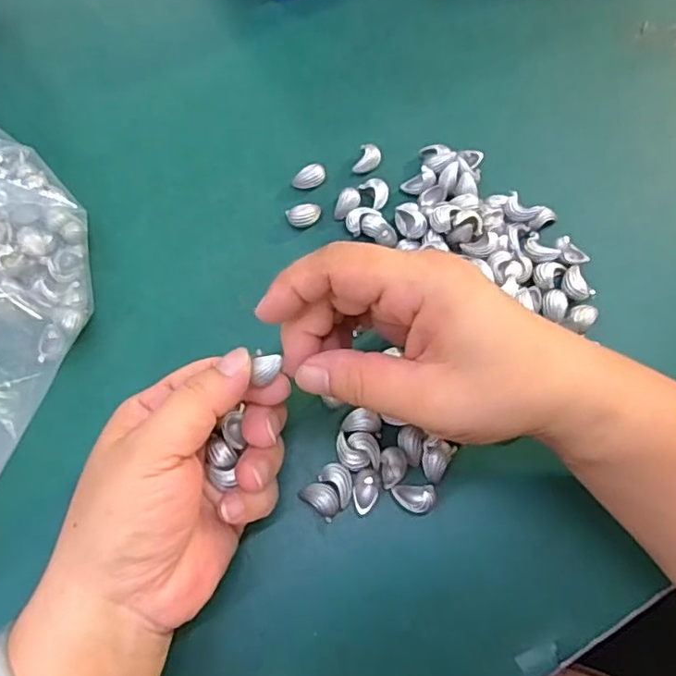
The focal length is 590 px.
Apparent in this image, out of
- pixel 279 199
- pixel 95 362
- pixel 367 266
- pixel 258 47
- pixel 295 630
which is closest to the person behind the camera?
pixel 367 266

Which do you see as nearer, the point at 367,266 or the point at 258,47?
the point at 367,266

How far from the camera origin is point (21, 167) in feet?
1.095

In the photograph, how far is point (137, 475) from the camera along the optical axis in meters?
0.207

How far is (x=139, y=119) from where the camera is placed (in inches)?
14.22

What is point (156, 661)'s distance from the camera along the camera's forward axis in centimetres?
22.9

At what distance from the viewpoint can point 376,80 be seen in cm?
37.5

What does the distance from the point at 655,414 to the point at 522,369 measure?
0.052m

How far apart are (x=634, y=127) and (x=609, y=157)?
0.026m

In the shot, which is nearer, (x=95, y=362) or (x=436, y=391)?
(x=436, y=391)

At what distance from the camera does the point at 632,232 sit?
13.64 inches

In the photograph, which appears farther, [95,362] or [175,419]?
[95,362]

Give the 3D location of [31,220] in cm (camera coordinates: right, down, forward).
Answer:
(-16.6, -6.4, 30.7)

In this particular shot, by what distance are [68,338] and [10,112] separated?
0.568 ft

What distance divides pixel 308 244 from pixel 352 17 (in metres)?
0.177

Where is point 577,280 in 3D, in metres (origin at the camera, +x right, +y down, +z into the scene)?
(0.125, -0.031, 0.319)

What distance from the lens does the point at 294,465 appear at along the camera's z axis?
29.7cm

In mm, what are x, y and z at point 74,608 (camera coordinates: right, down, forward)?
(-91, 93, 207)

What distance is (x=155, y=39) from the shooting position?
385 millimetres

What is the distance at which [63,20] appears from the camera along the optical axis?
39.0cm

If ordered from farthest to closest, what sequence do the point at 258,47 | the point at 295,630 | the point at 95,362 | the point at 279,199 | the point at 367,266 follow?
1. the point at 258,47
2. the point at 279,199
3. the point at 95,362
4. the point at 295,630
5. the point at 367,266

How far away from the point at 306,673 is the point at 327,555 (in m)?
0.047
